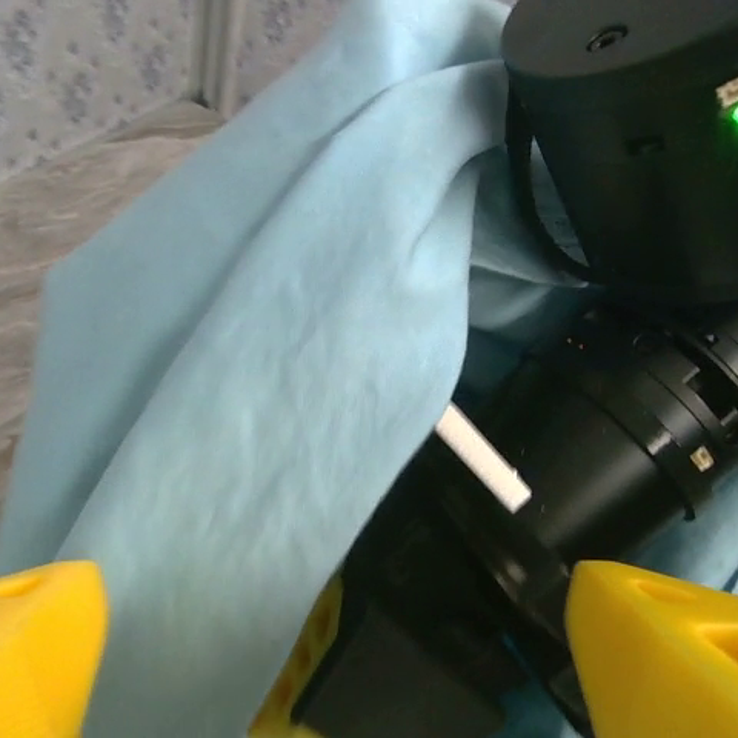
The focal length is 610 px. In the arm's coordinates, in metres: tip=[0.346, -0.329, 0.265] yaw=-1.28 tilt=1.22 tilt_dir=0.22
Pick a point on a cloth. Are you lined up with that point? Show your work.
Cloth: at (249, 352)
Spot straight below the gripper: (322, 623)
Offset right in the picture ~ -0.018 m
Offset up in the picture ~ 0.033 m
Picture right, in the arm's axes = (cos(yaw), sin(yaw)) = (cos(-1.28), sin(-1.28)) = (0.287, -0.958)
Picture up, in the arm's axes = (-sin(yaw), cos(yaw)) = (0.958, 0.287)
Move = offset right * picture right + offset up * picture up = -0.018 * (0.287, -0.958) + 0.033 * (0.958, 0.287) = (0.026, 0.027) m
Goal = tip + move = (0.346, -0.329) + (0.026, 0.027) = (0.372, -0.302) m
Distance to move = sqrt(0.026**2 + 0.027**2) = 0.037 m
Lined up (within 0.02 m)? 0.037 >= 0.02, so no
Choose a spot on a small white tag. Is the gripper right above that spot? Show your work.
Small white tag: at (454, 426)
Spot straight below the gripper: (322, 623)
Offset right in the picture ~ 0.026 m
Offset up in the picture ~ 0.040 m
Picture right, in the arm's axes = (cos(yaw), sin(yaw)) = (cos(-1.28), sin(-1.28)) = (0.287, -0.958)
Picture up, in the arm's axes = (-sin(yaw), cos(yaw)) = (0.958, 0.287)
Move = offset right * picture right + offset up * picture up = 0.026 * (0.287, -0.958) + 0.040 * (0.958, 0.287) = (0.046, -0.013) m
Goal = tip + move = (0.346, -0.329) + (0.046, -0.013) = (0.392, -0.342) m
Distance to move = sqrt(0.046**2 + (-0.013)**2) = 0.048 m
Lined up (within 0.02 m)? 0.048 >= 0.02, so no
